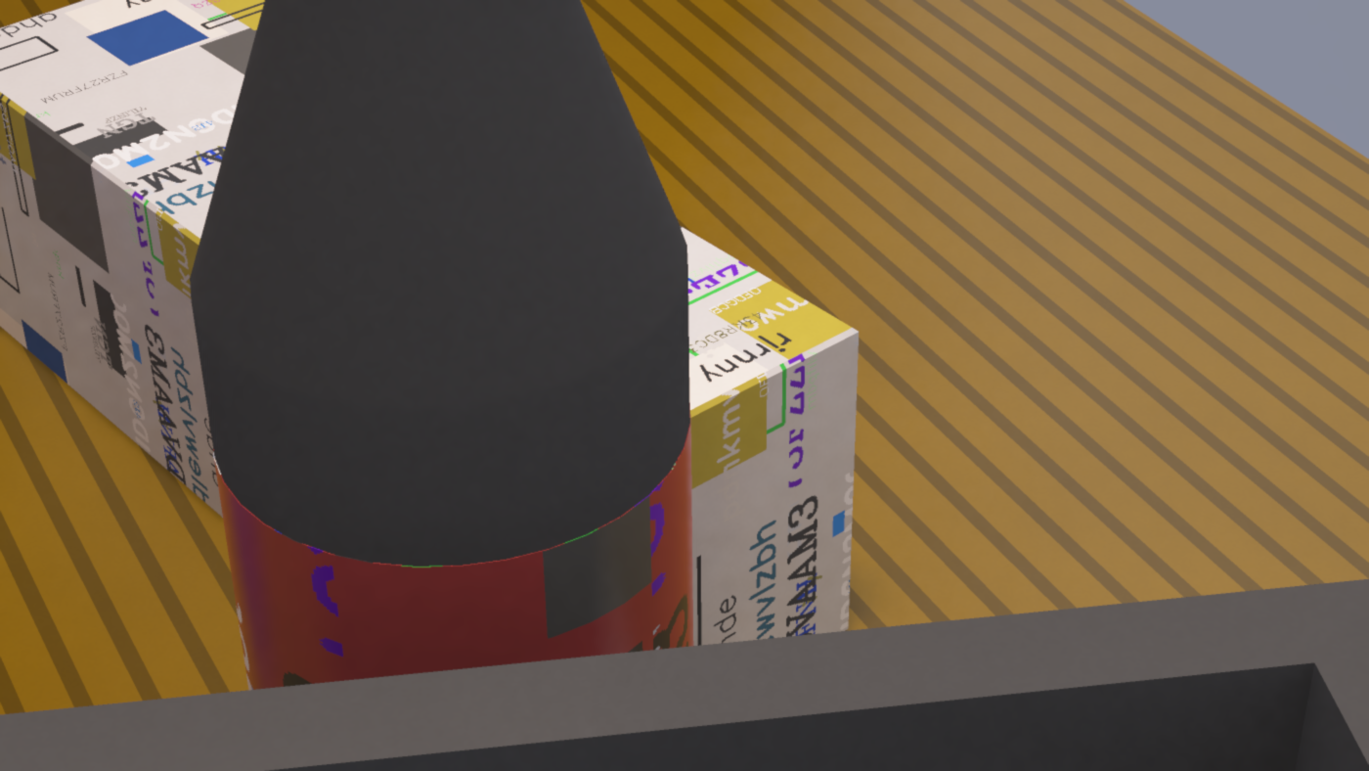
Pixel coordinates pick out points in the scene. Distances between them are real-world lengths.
(1) Kindly provide the distance between the spot at (523, 657) and the spot at (337, 509).
Solution: That's roughly 30 mm.
(2) what is distance between the spot at (308, 243) and the spot at (325, 304)
Solution: Best guess: 7 mm.
(3) How far apart, point to point, are the spot at (1009, 664) and the spot at (1, 165)?
Solution: I get 306 mm.
(4) If I'm looking through this camera, how far away is the spot at (1, 165)?
Solution: Looks like 496 mm.
(5) Who's closer to the camera, the spot at (949, 587) or the spot at (523, 657)?
Solution: The spot at (523, 657), I think.
